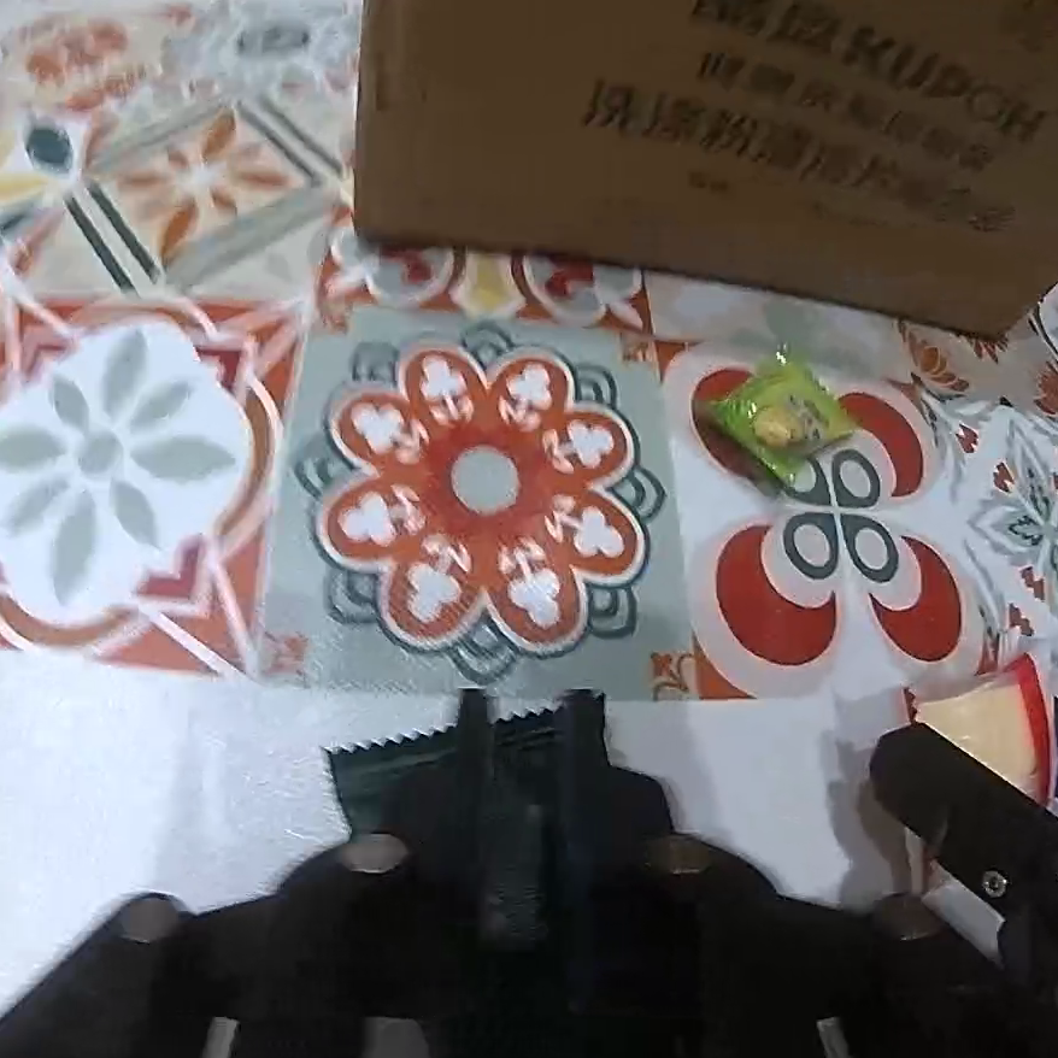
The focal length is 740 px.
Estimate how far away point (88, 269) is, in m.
0.174
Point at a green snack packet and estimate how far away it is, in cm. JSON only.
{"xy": [779, 416], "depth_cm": 17.6}
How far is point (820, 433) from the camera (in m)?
0.182
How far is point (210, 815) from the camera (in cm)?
12.5
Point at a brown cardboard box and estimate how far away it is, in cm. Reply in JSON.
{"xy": [712, 7], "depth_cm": 12.6}
